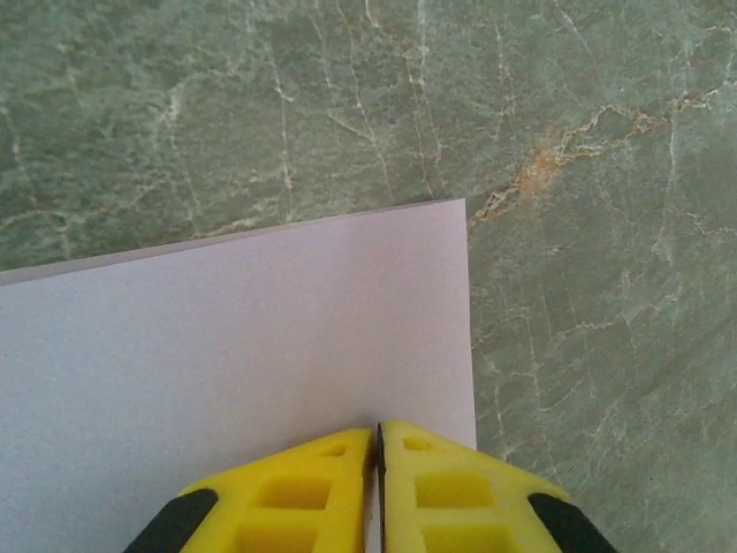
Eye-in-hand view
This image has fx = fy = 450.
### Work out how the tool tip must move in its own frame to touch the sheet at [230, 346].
left by 0.023 m / up by 0.029 m / back by 0.007 m

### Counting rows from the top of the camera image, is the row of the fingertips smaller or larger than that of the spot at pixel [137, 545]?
smaller

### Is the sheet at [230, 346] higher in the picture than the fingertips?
yes

